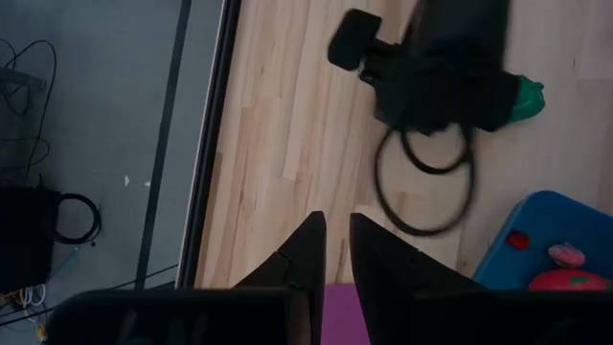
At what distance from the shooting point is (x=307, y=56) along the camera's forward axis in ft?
1.573

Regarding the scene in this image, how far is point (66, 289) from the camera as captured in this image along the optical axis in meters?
1.914

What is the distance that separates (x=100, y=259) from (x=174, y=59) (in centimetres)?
125.4

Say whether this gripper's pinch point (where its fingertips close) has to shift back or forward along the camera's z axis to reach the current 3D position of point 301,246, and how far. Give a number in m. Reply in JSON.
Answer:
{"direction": "back", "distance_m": 0.032}

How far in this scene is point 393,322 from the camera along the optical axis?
0.222 ft

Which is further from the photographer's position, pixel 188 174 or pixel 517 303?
pixel 188 174

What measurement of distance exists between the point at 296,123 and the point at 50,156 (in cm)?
238.0

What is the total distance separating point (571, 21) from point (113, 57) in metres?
2.297

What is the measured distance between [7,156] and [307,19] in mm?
2862

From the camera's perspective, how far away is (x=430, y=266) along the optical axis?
6.7 cm

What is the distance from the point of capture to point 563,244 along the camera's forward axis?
0.332 metres

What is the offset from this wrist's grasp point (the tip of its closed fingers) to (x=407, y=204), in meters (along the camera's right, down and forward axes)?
(0.119, 0.019, 0.295)

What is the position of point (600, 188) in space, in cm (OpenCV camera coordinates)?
(31.6, 1.4, 33.2)

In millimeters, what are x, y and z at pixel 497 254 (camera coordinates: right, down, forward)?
(221, 93, 360)

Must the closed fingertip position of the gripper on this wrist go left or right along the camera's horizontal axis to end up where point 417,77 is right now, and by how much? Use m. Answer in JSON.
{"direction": "right", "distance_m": 0.056}

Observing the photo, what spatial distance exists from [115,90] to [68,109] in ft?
1.494

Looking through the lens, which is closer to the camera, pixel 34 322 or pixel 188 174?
pixel 188 174

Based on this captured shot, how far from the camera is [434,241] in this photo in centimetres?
38.9

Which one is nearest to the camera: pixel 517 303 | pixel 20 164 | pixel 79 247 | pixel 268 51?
pixel 517 303

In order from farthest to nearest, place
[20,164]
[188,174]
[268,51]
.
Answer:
[20,164] > [188,174] > [268,51]

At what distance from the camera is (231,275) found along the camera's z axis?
0.495 meters

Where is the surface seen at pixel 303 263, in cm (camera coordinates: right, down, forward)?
(-0.1, 1.9, 6.9)

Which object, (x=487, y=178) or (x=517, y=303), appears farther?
(x=487, y=178)

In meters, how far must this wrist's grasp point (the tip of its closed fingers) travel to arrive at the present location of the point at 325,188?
0.340

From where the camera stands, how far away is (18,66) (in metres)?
2.336

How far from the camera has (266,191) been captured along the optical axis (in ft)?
1.589

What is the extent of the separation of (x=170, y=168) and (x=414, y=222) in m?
1.571
